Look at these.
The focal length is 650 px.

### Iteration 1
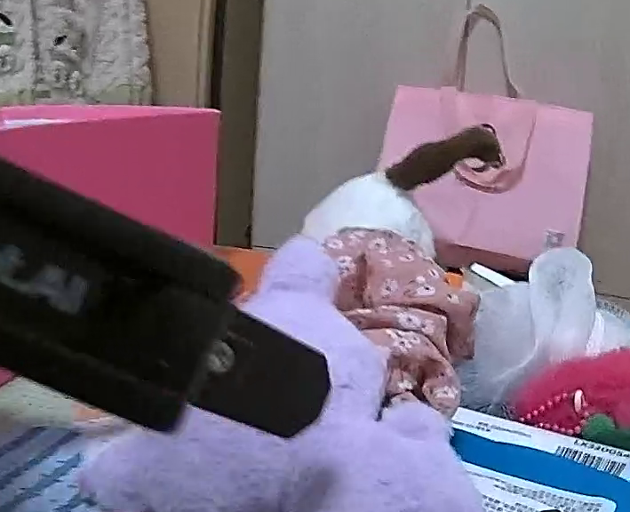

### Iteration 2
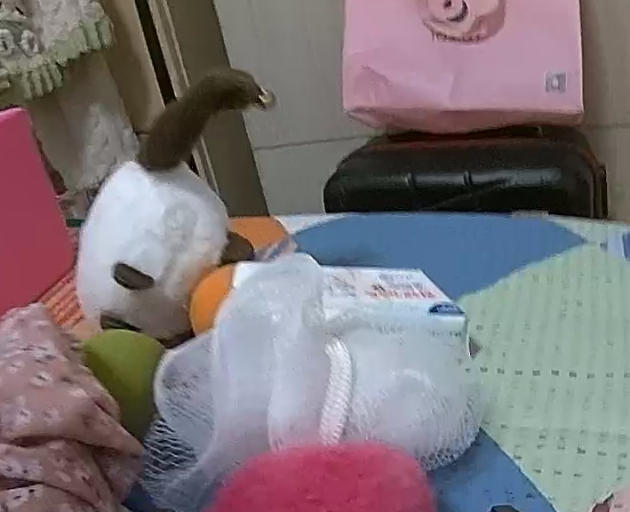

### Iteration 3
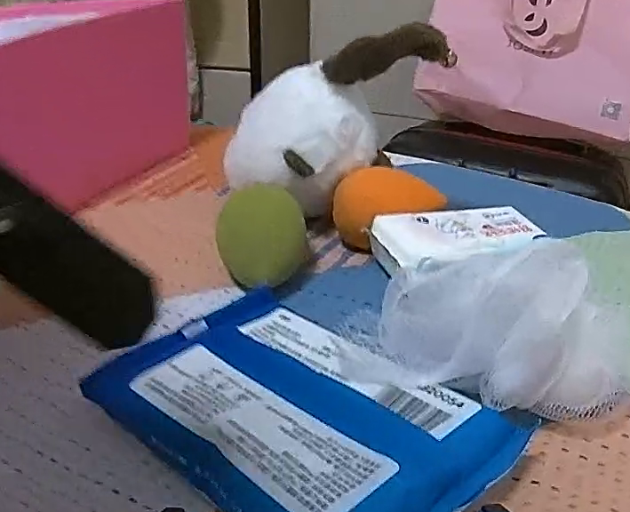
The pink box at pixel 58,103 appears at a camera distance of 34 cm.
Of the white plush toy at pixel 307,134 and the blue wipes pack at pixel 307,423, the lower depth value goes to the blue wipes pack.
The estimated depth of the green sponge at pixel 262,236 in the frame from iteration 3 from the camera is 28 cm.
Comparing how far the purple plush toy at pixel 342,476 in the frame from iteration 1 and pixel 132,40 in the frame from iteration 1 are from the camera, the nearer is the purple plush toy at pixel 342,476 in the frame from iteration 1.
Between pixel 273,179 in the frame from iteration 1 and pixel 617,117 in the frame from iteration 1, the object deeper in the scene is pixel 273,179 in the frame from iteration 1.
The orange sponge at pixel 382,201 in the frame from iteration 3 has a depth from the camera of 30 cm.
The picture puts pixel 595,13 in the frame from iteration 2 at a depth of 83 cm.
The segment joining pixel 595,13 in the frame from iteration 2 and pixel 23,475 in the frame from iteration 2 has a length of 92 cm.
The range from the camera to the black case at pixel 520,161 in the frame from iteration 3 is 86 cm.
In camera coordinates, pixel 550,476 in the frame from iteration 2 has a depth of 18 cm.
